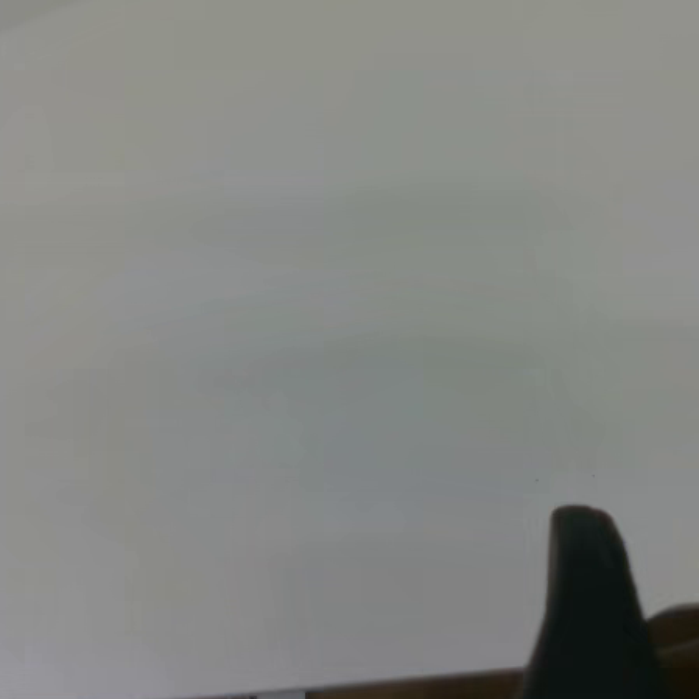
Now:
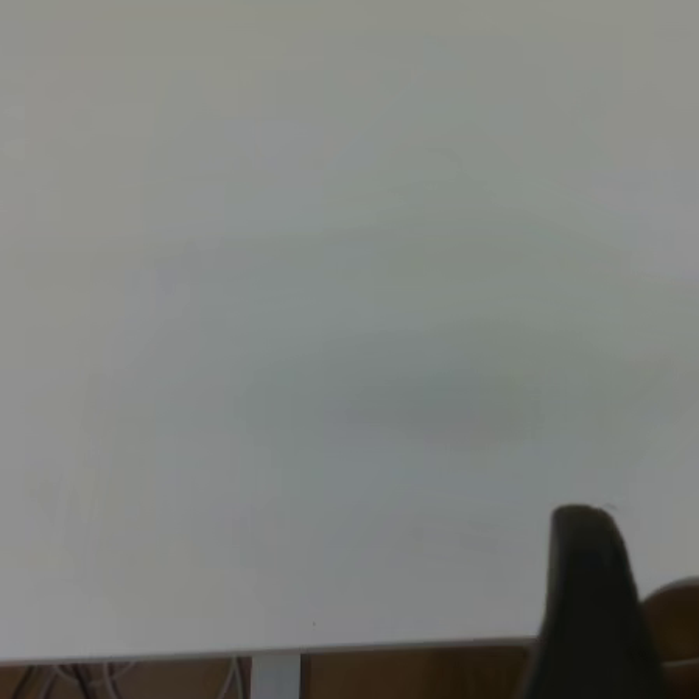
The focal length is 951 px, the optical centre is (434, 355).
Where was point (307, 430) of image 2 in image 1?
[315, 479]
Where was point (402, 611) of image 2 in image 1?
[412, 648]
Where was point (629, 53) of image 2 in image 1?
[602, 100]
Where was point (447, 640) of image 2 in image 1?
[455, 673]
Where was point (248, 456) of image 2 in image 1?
[261, 507]
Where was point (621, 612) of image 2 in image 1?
on the gripper
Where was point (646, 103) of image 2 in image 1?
[620, 149]
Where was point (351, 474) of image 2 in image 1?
[358, 519]
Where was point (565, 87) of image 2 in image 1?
[543, 136]
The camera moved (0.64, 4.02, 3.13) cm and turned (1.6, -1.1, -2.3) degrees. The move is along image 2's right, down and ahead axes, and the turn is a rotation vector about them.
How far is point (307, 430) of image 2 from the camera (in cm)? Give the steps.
Same point in image 1: (315, 479)
Lens distortion: small
With the camera's turn undone = (315, 479) rotated by (-1.6, 1.1, 2.3) degrees = (328, 501)
Shift in y = 501 - 430 = 71 px
Pixels from centre = 501 - 355 = 146 px
Depth = (focal length * move down - pixels from centre * move ahead) / shift = (951 * 4.02 - 146 * 3.13) / 71 = (3823.02 - 456.98) / 71 = 3366.04 / 71 = 47.4 cm
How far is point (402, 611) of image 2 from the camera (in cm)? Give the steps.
Same point in image 1: (412, 648)
Lens distortion: small
With the camera's turn undone = (412, 648) rotated by (-1.6, 1.1, 2.3) degrees = (418, 676)
Shift in y = 676 - 611 = 65 px
Pixels from centre = 676 - 355 = 321 px
Depth = (focal length * move down - pixels from centre * move ahead) / shift = (951 * 4.02 - 321 * 3.13) / 65 = (3823.02 - 1004.73) / 65 = 2818.29 / 65 = 43.4 cm
